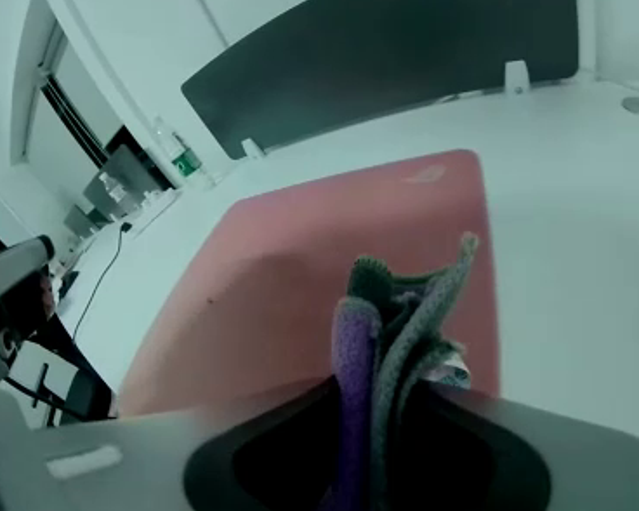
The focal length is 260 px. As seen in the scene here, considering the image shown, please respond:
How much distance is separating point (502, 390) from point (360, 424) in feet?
0.343

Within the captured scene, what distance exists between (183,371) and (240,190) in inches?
15.42

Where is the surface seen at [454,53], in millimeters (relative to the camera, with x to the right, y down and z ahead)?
(203, -334, 324)

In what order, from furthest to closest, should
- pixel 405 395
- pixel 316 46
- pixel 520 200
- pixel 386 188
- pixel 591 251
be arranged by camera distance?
pixel 316 46 → pixel 386 188 → pixel 520 200 → pixel 591 251 → pixel 405 395

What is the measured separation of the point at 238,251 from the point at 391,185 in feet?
0.764

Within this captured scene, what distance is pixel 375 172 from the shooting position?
1.131ft

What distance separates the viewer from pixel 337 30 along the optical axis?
36.5 cm

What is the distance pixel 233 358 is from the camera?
0.253 meters

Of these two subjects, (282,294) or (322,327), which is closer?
(322,327)

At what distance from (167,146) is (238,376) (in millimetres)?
608

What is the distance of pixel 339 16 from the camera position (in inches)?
13.58

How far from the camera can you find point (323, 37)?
382 millimetres

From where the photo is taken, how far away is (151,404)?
0.270 m

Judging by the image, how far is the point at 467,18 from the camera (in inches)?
10.72

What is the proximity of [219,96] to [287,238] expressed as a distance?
17.54 inches

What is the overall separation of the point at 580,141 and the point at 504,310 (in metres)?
0.250

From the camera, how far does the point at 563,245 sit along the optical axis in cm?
15.1

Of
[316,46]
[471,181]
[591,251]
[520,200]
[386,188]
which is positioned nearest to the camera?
[591,251]

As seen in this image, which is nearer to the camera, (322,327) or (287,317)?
(322,327)

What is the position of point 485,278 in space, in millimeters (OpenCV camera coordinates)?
(126, 19, 174)

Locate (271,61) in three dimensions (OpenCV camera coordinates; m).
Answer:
(-0.107, -0.373, 0.450)

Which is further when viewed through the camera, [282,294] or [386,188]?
[386,188]

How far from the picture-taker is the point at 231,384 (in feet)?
0.764
